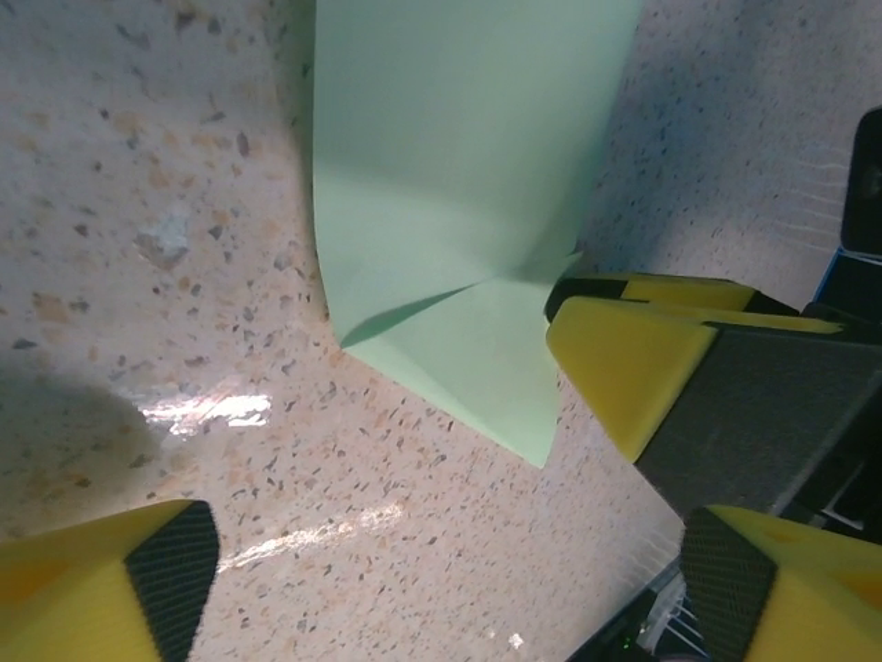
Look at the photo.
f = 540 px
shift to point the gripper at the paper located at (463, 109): Right by 0.3cm, up by 6.2cm
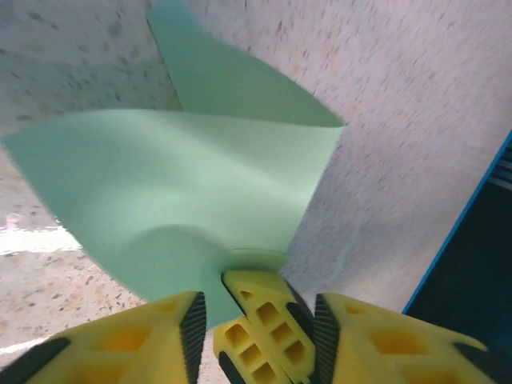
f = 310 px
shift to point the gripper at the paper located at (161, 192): Left by 4.6cm, up by 0.8cm
